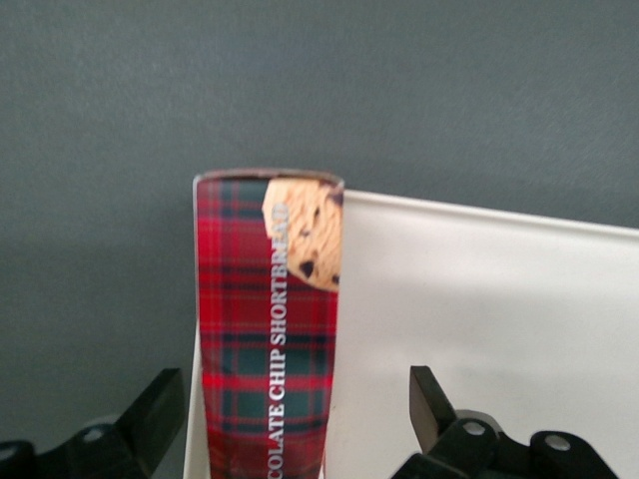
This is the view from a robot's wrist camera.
point 116,51 observed depth: 7 inches
point 16,180 observed depth: 7 inches
point 606,274 observed depth: 8 inches
point 220,148 observed depth: 8 inches
point 182,119 observed depth: 8 inches
point 156,351 observed depth: 8 inches
point 465,90 distance to camera: 8 inches
estimated 3D distance, point 606,274 to point 116,51: 11 inches
